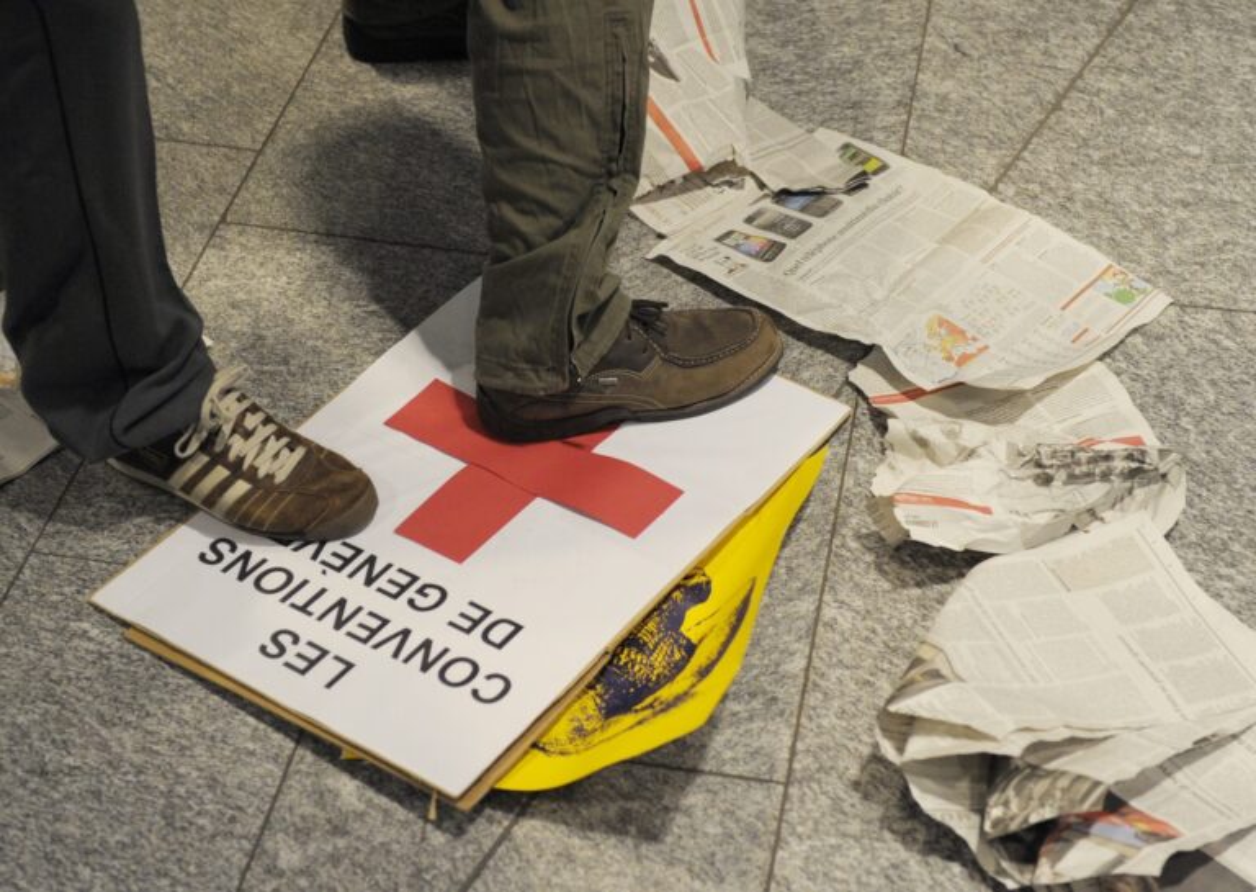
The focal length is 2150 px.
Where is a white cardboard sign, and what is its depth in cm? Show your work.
Location: (440, 611)
Endpoints: (120, 617), (846, 414)
Span in pixels = sqrt((846 - 120)**2 + (617 - 414)**2) = 754 px
Physical span ~ 64.0 cm
Depth = focal length * physical span / span in pixels = 2150 * 64.0 / 754 = 182.5 cm
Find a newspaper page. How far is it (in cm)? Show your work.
Location: (924, 277)
Endpoints: (669, 238), (1155, 316)
Span in pixels = sqrt((1155 - 669)**2 + (316 - 238)**2) = 492 px
Physical span ~ 47.5 cm
Depth = focal length * physical span / span in pixels = 2150 * 47.5 / 492 = 207.6 cm
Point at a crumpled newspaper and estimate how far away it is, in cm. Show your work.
Location: (1014, 462)
Endpoints: (887, 455), (1184, 468)
Span in pixels = sqrt((1184 - 887)**2 + (468 - 455)**2) = 297 px
Physical span ~ 26.3 cm
Depth = focal length * physical span / span in pixels = 2150 * 26.3 / 297 = 190.4 cm
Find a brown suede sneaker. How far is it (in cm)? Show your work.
Location: (646, 373)
Endpoints: (486, 426), (777, 334)
Span in pixels = sqrt((777 - 486)**2 + (426 - 334)**2) = 305 px
Physical span ~ 27.3 cm
Depth = focal length * physical span / span in pixels = 2150 * 27.3 / 305 = 192.4 cm
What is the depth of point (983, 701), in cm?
169.2
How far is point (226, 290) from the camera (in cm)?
211.4
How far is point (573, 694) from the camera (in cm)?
175.5
